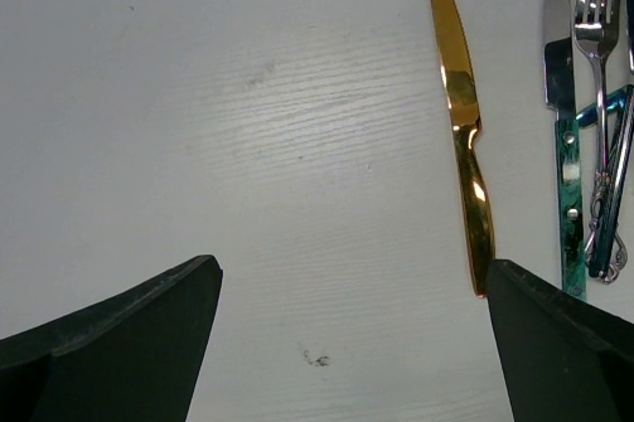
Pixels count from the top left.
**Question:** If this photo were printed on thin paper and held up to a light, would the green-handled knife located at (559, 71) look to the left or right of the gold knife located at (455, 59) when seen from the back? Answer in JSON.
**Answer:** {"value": "left"}

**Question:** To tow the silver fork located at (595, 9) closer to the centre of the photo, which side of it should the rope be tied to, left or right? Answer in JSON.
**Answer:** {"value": "left"}

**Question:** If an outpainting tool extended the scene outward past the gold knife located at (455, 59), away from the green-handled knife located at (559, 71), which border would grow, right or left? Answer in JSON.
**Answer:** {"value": "left"}

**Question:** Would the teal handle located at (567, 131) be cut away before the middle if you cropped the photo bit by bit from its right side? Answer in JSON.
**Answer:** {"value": "yes"}

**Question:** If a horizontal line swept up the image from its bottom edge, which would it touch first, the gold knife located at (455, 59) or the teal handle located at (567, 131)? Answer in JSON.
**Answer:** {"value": "the teal handle"}

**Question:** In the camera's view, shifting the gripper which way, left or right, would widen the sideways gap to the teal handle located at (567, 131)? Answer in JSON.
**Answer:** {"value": "left"}

